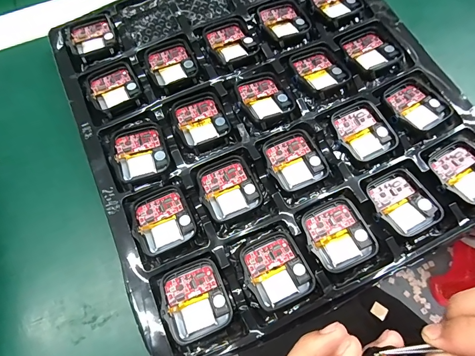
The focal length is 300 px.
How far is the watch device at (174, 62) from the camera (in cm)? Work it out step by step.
Opposite edges: (168, 41), (186, 88)
Real size ≈ 4.0 cm
Size in pixels = √((186 - 168)² + (88 - 41)²) = 50 px
Depth = focal length × real size / size in pixels = 300 × 4.0 / 50 = 24.0 cm
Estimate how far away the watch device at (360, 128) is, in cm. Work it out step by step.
Opposite edges: (350, 105), (377, 156)
Real size ≈ 4.1 cm
Size in pixels = √((377 - 350)² + (156 - 105)²) = 58 px
Depth = focal length × real size / size in pixels = 300 × 4.1 / 58 = 21.2 cm
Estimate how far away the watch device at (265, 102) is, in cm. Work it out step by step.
Opposite edges: (244, 107), (289, 92)
Real size ≈ 3.6 cm
Size in pixels = √((289 - 244)² + (107 - 92)²) = 47 px
Depth = focal length × real size / size in pixels = 300 × 3.6 / 47 = 23.0 cm
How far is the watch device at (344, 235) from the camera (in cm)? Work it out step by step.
Opposite edges: (322, 204), (353, 266)
Real size ≈ 4.4 cm
Size in pixels = √((353 - 322)² + (266 - 204)²) = 69 px
Depth = focal length × real size / size in pixels = 300 × 4.4 / 69 = 19.1 cm
